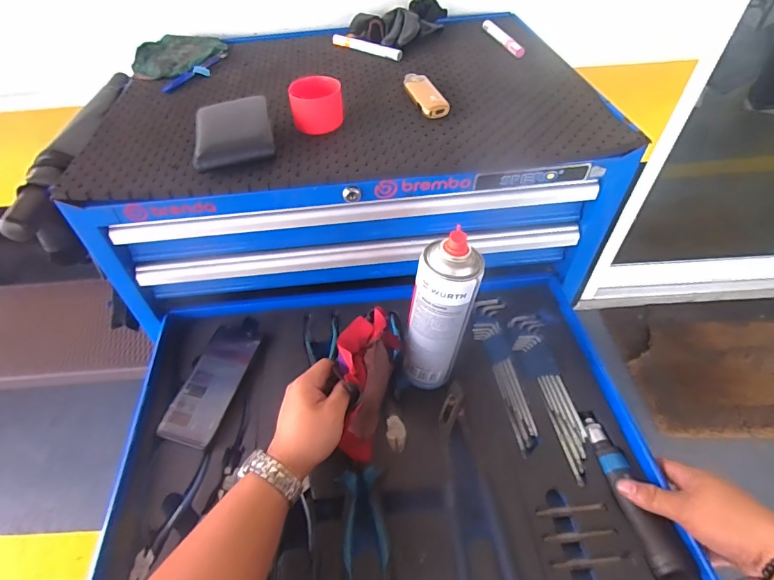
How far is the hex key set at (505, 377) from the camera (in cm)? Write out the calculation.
Opposite edges: (484, 300), (523, 455)
Actual size: about 21.4 cm
Apparent size = sqrt((523 - 484)^2 + (455 - 300)^2) = 160 px
Focal length: about 430 px
Distance = focal length * actual size / apparent size = 430 * 21.4 / 160 = 57.5 cm
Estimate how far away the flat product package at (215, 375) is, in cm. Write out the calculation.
Opposite edges: (249, 318), (179, 444)
Actual size: about 19.4 cm
Apparent size = sqrt((249 - 179)^2 + (444 - 318)^2) = 144 px
Distance = focal length * actual size / apparent size = 430 * 19.4 / 144 = 57.9 cm
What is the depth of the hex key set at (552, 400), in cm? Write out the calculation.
Opposite edges: (518, 315), (584, 484)
Actual size: about 23.2 cm
Apparent size = sqrt((584 - 518)^2 + (484 - 315)^2) = 181 px
Distance = focal length * actual size / apparent size = 430 * 23.2 / 181 = 55.1 cm
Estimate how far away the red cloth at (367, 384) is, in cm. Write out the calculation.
Opposite edges: (364, 315), (369, 464)
Actual size: about 17.2 cm
Apparent size = sqrt((369 - 364)^2 + (464 - 315)^2) = 149 px
Distance = focal length * actual size / apparent size = 430 * 17.2 / 149 = 49.6 cm
